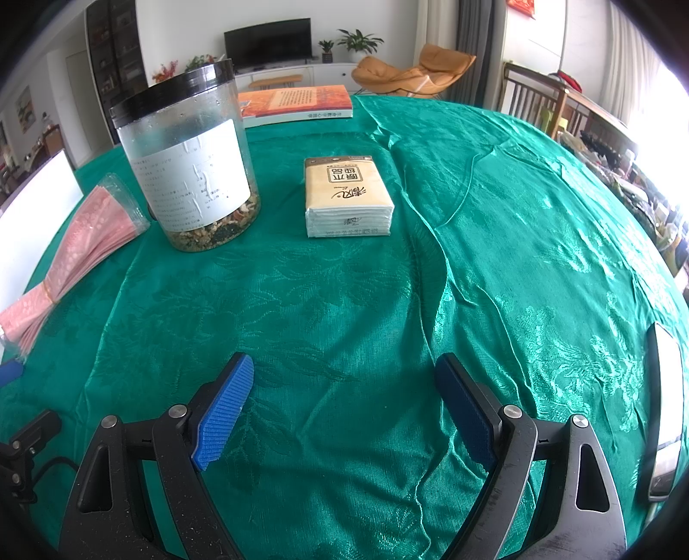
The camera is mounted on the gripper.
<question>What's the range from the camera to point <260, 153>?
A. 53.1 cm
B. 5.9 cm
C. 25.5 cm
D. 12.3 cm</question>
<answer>C.</answer>
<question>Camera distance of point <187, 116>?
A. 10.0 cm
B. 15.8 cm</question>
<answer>A.</answer>
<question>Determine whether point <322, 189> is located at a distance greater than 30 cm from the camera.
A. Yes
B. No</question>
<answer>B.</answer>
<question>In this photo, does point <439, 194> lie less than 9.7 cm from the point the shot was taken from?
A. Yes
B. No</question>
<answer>B.</answer>
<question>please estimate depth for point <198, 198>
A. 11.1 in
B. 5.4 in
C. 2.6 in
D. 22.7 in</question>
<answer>B.</answer>
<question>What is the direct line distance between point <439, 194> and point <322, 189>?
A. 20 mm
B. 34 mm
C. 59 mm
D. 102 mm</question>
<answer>D.</answer>
